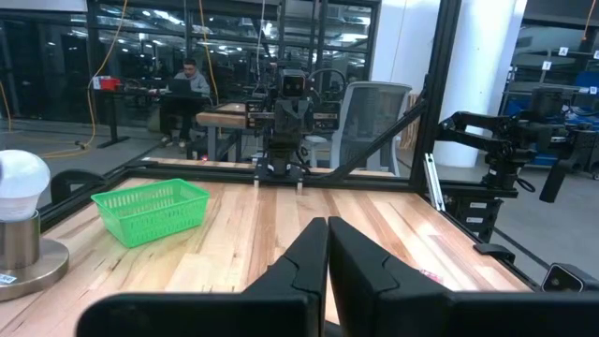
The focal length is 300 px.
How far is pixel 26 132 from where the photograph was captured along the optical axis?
4.410 metres

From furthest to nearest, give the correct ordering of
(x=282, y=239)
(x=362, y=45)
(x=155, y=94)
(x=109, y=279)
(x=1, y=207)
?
(x=362, y=45) → (x=155, y=94) → (x=282, y=239) → (x=109, y=279) → (x=1, y=207)

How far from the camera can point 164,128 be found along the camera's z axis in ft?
14.440

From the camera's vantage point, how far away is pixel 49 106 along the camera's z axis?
4.549 m

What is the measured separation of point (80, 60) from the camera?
14.393ft

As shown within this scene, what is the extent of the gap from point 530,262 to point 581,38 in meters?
3.991

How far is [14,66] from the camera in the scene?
441.1cm

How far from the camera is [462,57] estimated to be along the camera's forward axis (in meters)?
3.925

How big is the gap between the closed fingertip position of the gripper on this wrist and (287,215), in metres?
0.498

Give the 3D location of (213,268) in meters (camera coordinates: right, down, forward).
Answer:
(-0.121, 0.134, 0.417)

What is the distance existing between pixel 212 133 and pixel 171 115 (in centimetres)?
260.7

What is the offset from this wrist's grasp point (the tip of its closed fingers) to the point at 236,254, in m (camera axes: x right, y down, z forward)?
(-0.108, 0.105, 0.345)

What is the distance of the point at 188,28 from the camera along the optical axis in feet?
14.088

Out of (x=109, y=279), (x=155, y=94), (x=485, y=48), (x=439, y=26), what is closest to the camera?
(x=109, y=279)

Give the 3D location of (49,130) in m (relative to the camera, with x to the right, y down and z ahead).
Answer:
(-3.818, -0.614, 4.526)

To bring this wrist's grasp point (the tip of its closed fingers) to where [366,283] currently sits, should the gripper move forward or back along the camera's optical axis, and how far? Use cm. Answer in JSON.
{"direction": "back", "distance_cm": 4.6}

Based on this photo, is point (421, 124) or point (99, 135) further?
point (99, 135)

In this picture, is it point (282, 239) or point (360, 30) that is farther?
point (360, 30)

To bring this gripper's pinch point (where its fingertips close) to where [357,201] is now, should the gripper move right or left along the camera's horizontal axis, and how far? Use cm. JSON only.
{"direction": "right", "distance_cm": 12.0}

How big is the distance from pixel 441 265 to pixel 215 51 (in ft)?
14.989

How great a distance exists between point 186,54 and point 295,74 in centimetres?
438.3

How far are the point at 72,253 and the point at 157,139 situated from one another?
15.131 ft

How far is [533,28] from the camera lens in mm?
4229

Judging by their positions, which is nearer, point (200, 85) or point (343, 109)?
point (343, 109)

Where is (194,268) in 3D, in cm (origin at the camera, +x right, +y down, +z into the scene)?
(-14.7, 13.3, 41.3)

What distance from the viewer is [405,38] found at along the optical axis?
4.574 metres

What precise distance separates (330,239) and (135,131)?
5242 mm
